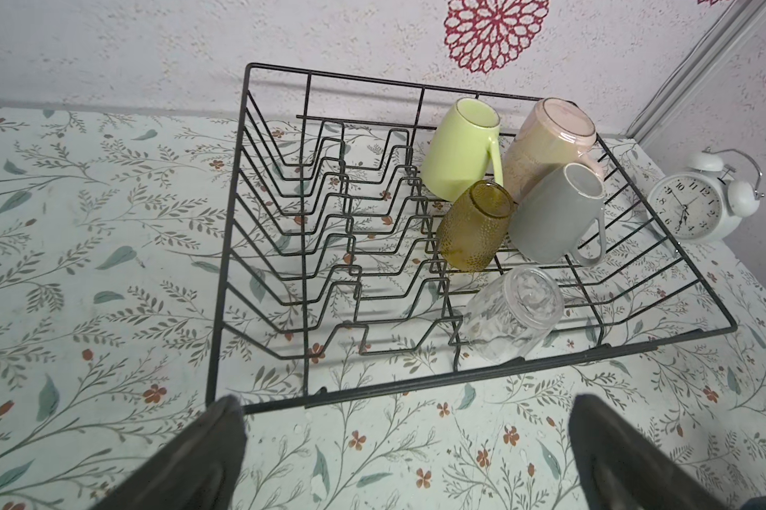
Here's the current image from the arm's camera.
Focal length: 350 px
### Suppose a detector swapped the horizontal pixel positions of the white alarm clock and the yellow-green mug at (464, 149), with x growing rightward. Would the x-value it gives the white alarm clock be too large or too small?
Too small

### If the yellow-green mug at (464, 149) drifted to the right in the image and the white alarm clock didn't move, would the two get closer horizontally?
Yes

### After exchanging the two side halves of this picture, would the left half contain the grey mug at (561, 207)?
Yes

